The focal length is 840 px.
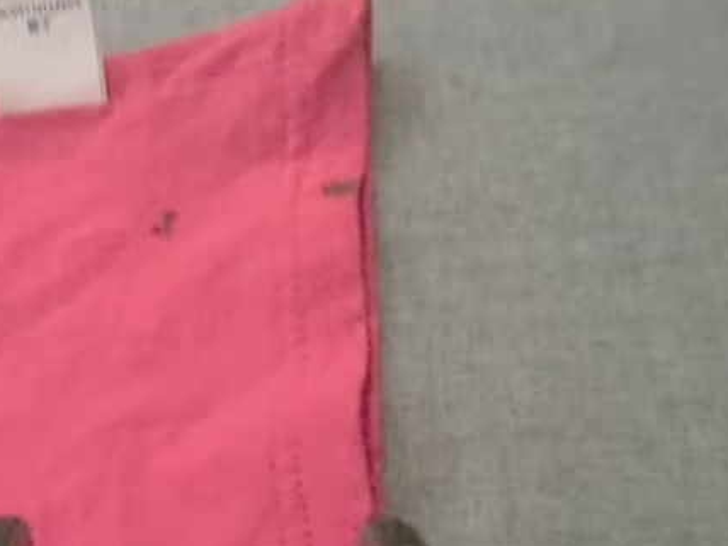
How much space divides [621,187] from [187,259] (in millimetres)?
96

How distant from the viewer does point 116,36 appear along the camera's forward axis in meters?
0.237

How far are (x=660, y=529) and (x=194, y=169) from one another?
0.414 ft

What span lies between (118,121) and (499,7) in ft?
0.322

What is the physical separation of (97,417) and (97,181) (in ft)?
0.203

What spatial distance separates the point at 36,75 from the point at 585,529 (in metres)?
0.167

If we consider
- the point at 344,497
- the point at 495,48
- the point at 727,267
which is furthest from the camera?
the point at 495,48

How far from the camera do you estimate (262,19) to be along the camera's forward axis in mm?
234

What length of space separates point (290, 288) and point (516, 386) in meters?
0.051

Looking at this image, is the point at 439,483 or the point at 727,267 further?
the point at 727,267

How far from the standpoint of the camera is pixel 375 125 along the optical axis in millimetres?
217

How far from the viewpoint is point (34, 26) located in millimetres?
213

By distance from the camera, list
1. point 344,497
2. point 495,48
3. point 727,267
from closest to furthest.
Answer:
point 344,497 → point 727,267 → point 495,48

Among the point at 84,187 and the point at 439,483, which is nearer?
the point at 439,483

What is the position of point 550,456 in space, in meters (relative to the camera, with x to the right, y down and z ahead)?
(0.037, 0.036, 0.173)

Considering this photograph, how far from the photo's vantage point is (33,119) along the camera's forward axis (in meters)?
0.215

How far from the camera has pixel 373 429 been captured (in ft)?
0.566

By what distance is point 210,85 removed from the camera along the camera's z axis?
0.710 ft

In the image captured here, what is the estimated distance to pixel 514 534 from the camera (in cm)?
16.4

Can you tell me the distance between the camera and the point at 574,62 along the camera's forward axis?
227 millimetres

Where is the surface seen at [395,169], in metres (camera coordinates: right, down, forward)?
(0.006, -0.023, 0.210)

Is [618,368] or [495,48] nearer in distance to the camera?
[618,368]

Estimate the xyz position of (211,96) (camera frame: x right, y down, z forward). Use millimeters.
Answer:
(-37, -42, 214)
